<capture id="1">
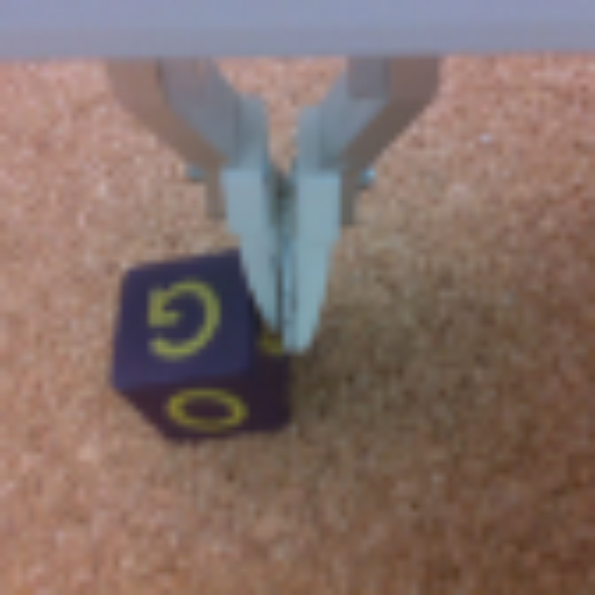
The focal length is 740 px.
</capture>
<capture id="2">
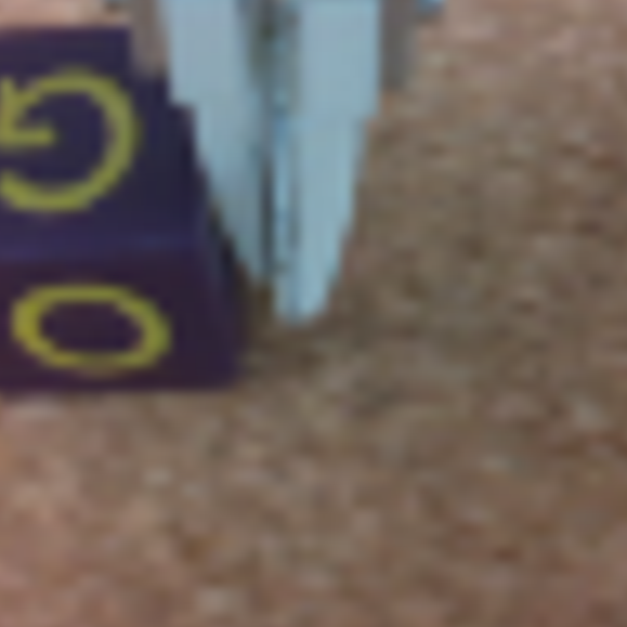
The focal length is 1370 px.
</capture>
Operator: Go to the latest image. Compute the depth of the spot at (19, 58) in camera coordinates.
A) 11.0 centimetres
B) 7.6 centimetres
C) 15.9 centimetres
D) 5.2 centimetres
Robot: C
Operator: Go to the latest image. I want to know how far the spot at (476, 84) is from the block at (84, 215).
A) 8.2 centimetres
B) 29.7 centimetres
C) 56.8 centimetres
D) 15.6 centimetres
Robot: A
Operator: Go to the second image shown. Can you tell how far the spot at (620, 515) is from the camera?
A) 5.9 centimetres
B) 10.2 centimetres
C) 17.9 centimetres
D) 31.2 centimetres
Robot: C
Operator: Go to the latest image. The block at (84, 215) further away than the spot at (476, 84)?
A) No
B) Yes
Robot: A
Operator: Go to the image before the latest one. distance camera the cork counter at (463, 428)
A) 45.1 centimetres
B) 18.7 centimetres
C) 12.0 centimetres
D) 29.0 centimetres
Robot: B
